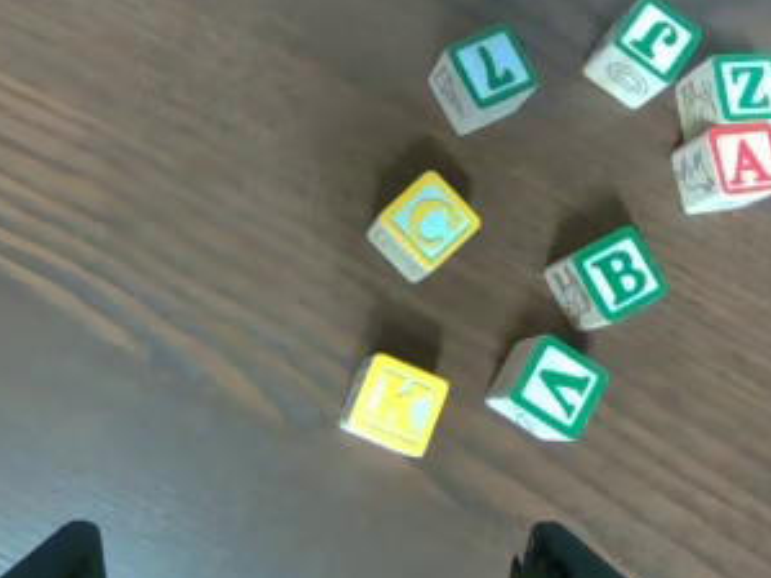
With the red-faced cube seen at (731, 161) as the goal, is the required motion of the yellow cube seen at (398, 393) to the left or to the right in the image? right
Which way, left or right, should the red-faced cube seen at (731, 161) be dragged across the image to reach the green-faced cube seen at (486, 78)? left
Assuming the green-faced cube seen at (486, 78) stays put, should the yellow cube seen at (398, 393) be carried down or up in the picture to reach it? up
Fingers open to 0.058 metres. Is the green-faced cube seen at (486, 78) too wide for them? no
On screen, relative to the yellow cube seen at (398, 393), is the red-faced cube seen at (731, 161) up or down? up
